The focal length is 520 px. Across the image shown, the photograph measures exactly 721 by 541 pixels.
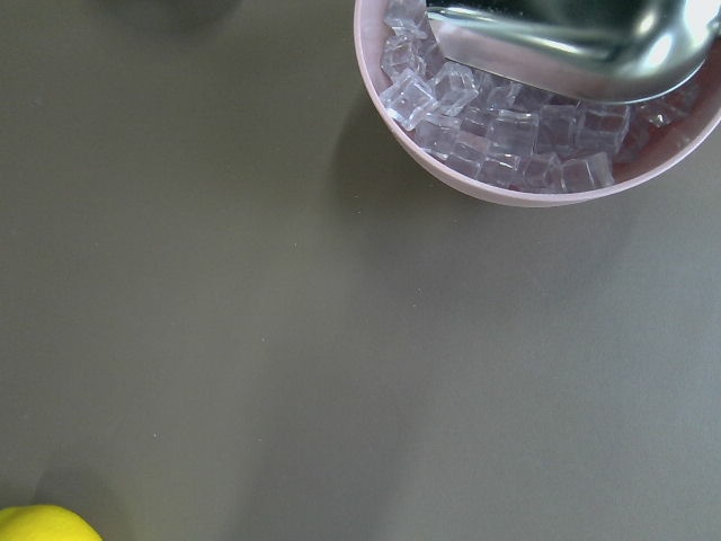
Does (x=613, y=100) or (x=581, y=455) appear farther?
(x=581, y=455)

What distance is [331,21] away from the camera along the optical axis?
384mm

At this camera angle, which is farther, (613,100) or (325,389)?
(325,389)

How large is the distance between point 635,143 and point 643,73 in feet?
0.18

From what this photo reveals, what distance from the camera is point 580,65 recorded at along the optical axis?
10.55 inches

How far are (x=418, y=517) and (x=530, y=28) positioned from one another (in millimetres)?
291

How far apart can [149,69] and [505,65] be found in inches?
10.40

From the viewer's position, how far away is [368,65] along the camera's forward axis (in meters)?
0.29

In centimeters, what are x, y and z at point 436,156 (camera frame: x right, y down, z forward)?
(4.4, -6.7, 30.7)

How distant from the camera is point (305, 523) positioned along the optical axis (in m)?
0.33

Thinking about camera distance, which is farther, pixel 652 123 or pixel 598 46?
pixel 652 123

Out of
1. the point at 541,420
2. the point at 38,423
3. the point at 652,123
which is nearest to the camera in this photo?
the point at 652,123

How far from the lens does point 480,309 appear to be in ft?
1.12

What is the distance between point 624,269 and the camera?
337mm

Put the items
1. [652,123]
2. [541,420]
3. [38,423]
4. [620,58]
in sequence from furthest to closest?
[38,423]
[541,420]
[652,123]
[620,58]

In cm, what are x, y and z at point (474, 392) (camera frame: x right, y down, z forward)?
(7.2, 7.9, 33.3)

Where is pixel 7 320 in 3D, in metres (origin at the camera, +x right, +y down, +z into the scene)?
(-0.252, 0.037, 0.369)

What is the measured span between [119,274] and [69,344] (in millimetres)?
59

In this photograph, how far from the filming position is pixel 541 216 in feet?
1.14

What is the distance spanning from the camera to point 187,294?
0.36 m

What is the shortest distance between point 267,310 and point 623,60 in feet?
0.83

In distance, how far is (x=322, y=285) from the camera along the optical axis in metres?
0.35

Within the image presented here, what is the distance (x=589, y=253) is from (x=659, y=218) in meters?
0.05
